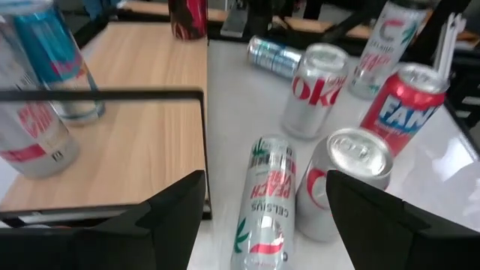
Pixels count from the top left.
Input: What move, in centimeters along the camera axes (x right, y down, z forward), would bring the gripper's fingertips exactly to the Diet Coke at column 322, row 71?
Output: (8.4, -9.6, 17.3)
